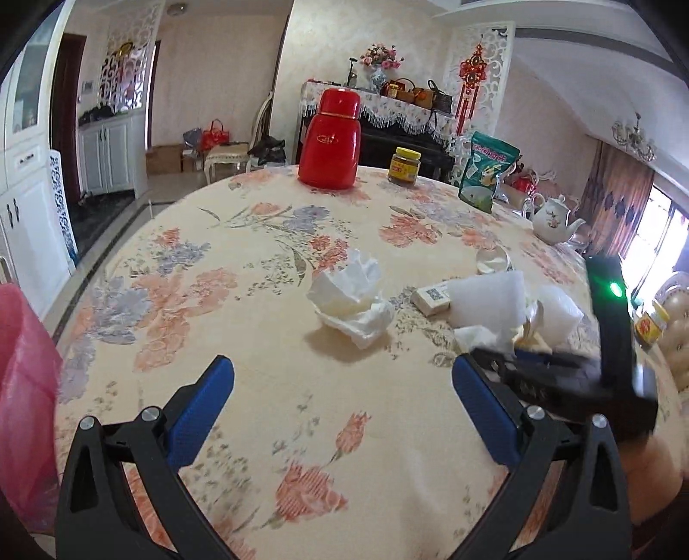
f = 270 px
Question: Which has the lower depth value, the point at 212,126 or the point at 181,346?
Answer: the point at 181,346

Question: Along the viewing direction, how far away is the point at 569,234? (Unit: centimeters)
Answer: 62.2 cm

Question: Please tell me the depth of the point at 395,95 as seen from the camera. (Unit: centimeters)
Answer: 203.1 cm

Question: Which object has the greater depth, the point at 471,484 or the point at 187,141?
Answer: the point at 187,141

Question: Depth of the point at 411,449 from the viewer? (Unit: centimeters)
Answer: 15.3 cm

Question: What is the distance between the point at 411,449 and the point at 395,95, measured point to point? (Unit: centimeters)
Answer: 271.4 cm

